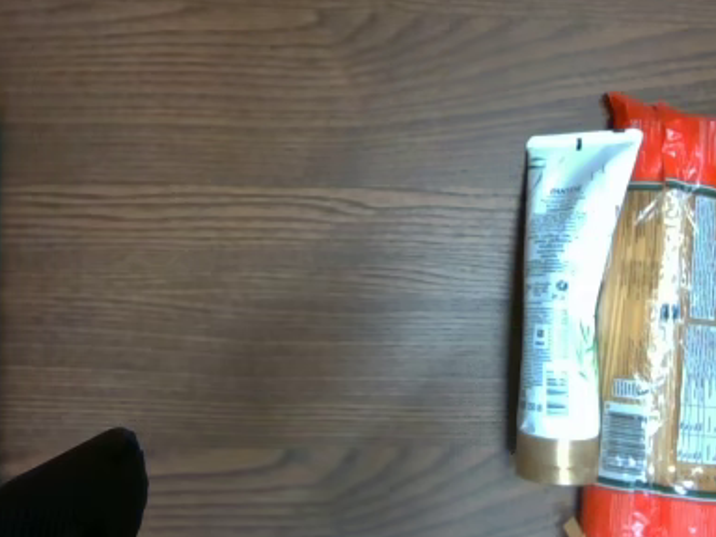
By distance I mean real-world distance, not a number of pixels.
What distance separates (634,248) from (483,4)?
7.73 inches

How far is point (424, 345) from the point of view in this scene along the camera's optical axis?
382 millimetres

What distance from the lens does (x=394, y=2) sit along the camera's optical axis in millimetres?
406

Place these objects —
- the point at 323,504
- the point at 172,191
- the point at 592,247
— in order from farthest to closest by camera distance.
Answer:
the point at 172,191 → the point at 323,504 → the point at 592,247

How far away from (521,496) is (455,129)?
238 millimetres

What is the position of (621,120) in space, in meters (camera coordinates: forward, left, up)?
(0.365, -0.169, 0.095)

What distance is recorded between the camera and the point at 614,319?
34.8 cm

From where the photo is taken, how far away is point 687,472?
32.8 centimetres

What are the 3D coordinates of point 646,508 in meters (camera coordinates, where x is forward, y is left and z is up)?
(0.331, -0.165, -0.139)

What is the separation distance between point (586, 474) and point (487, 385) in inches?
3.12

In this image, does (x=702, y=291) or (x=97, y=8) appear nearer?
(x=702, y=291)

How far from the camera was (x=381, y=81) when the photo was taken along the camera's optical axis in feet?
1.32

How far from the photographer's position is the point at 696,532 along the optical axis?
1.067 feet

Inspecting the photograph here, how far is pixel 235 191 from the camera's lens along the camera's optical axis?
15.77 inches

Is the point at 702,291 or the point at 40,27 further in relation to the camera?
the point at 40,27

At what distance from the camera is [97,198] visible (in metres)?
0.41

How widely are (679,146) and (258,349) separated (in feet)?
0.94

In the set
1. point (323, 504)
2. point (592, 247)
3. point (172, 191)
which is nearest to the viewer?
point (592, 247)

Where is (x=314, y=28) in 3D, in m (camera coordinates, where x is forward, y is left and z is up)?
(0.408, 0.028, 0.160)

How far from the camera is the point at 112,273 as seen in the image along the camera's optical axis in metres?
0.40

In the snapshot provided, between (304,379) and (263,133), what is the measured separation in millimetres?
159

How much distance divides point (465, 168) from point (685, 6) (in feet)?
0.66

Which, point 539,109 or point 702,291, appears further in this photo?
point 539,109
